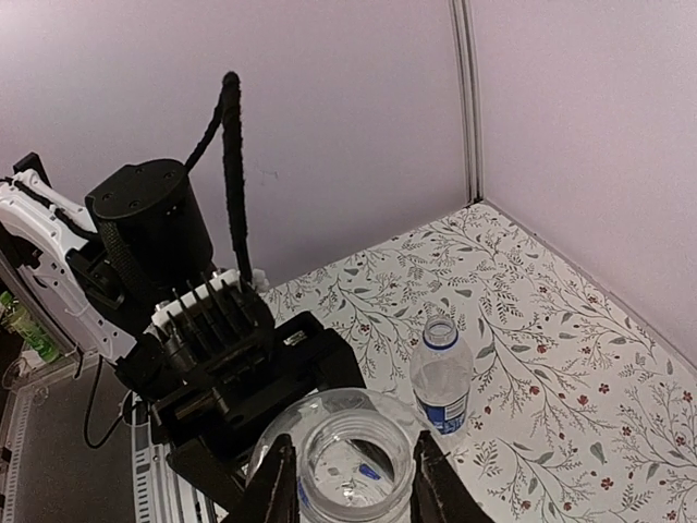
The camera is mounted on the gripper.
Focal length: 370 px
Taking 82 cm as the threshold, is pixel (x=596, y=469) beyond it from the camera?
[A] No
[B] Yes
[A] No
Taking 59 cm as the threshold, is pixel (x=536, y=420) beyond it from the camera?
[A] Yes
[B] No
[B] No
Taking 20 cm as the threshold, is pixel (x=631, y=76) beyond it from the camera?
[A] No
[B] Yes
[B] Yes
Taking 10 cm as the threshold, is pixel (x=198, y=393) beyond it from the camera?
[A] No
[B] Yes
[B] Yes
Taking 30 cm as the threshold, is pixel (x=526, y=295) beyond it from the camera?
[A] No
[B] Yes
[B] Yes
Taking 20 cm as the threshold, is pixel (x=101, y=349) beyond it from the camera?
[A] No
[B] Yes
[B] Yes
